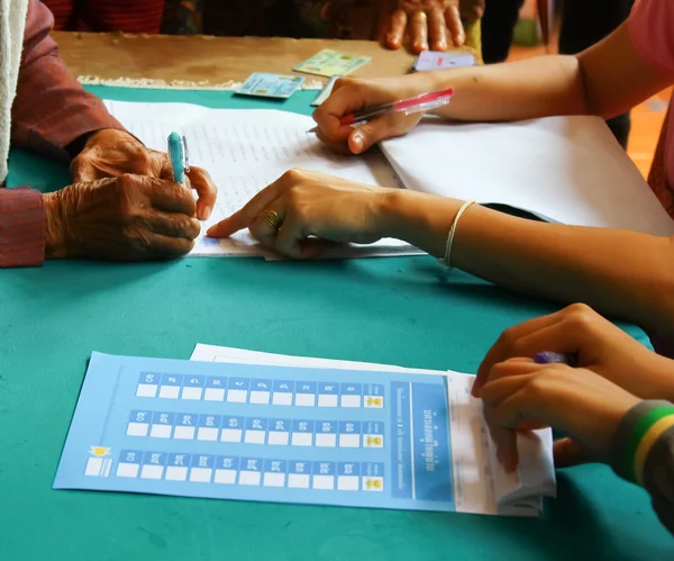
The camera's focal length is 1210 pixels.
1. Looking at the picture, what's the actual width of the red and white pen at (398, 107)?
1.0 cm
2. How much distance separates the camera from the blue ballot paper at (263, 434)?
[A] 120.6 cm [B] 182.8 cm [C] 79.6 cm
C
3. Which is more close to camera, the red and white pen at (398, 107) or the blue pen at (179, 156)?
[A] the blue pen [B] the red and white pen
A
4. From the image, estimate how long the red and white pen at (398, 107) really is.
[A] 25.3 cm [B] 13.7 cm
B
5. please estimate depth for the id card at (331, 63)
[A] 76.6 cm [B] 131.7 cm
B
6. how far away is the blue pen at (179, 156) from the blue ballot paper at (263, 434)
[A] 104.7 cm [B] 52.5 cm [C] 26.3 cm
C
